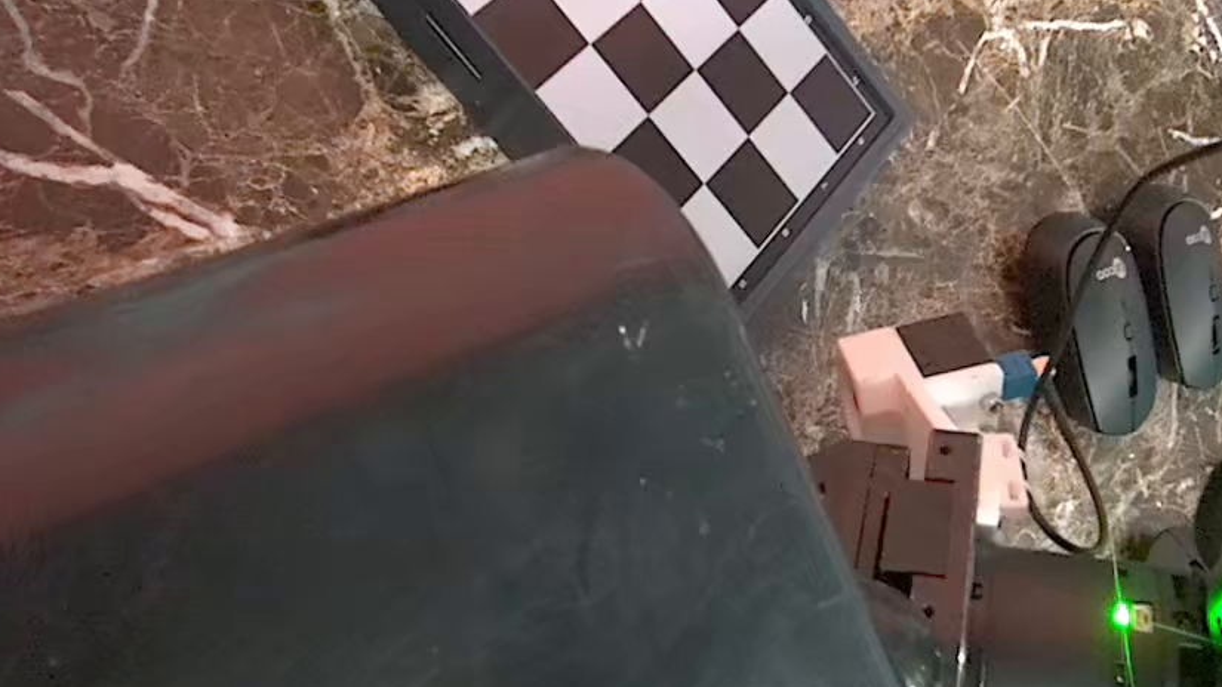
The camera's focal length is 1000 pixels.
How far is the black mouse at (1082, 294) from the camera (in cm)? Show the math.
Real size ≈ 9.5 cm
Edges: (1060, 213), (1122, 434)
Size in the image = √((1122 - 1060)² + (434 - 213)²) = 230 px
Distance from the camera = focal length × real size / size in the image = 1000 × 9.5 / 230 = 41.3 cm
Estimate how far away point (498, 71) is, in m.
0.305
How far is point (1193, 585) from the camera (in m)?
0.224
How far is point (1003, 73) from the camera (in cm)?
47.5
